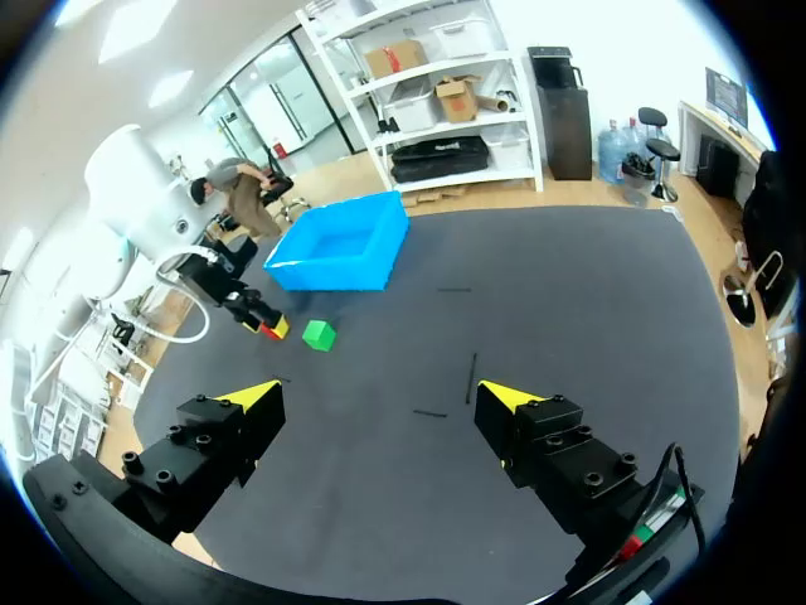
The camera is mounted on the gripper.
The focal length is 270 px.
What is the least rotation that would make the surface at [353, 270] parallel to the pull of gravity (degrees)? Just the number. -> 4
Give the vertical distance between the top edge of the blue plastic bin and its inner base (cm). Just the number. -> 7.1
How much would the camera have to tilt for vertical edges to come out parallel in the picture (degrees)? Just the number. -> 47
